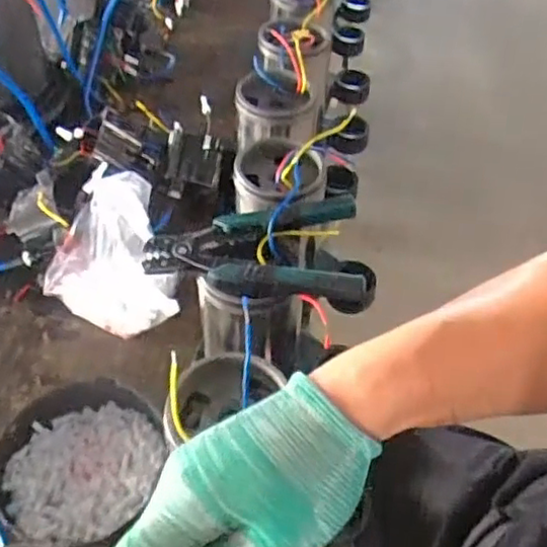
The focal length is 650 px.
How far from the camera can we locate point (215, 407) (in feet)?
1.587

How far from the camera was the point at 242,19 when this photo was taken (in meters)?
1.119

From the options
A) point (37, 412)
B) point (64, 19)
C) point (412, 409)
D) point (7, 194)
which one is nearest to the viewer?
point (412, 409)

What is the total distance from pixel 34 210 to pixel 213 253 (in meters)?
0.284

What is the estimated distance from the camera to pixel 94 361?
2.287 feet

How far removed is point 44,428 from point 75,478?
0.056 m

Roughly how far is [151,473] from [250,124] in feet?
1.162

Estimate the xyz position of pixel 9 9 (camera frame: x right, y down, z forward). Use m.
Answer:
(-0.327, -0.329, 0.807)

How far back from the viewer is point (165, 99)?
0.977 m

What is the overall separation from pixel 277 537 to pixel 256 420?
5.2 cm

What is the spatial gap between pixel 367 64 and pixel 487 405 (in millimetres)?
1966

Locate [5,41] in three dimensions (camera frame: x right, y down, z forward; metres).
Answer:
(-0.336, -0.294, 0.824)

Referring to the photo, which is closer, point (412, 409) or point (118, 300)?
point (412, 409)

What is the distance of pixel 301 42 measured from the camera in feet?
2.522

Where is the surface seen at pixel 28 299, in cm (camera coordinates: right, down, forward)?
(-26.6, 2.6, 73.7)

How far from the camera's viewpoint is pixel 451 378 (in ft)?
1.110

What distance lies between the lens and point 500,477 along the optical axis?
0.571 metres

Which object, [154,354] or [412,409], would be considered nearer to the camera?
[412,409]

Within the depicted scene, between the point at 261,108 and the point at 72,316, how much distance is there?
304 millimetres

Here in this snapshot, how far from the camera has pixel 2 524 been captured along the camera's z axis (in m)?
0.558

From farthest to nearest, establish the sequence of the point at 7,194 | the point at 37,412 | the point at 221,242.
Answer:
the point at 7,194 → the point at 37,412 → the point at 221,242

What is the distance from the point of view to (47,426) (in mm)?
635

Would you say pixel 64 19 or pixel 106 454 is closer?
pixel 106 454
